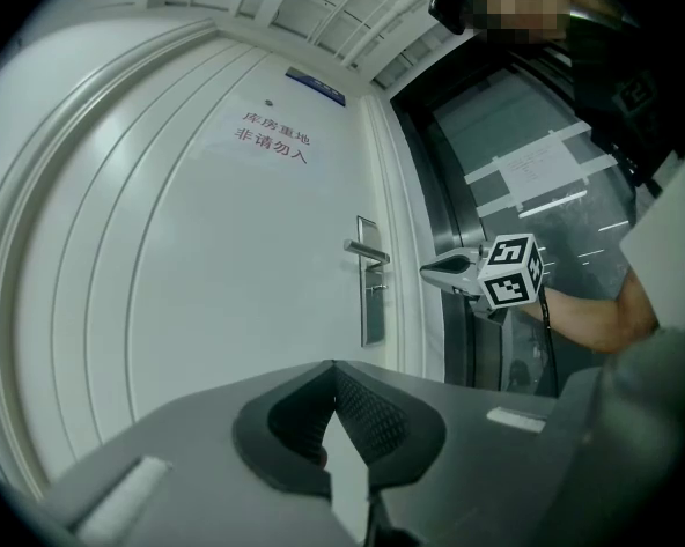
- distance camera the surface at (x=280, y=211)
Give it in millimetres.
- 334 millimetres
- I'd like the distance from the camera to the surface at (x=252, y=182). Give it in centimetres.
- 30.9 centimetres
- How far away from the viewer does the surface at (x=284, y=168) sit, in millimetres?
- 358 millimetres
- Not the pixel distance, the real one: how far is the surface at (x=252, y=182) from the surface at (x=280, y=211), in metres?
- 0.086 metres
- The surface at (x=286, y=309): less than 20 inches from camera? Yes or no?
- Yes
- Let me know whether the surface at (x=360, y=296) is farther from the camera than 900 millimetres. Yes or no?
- No
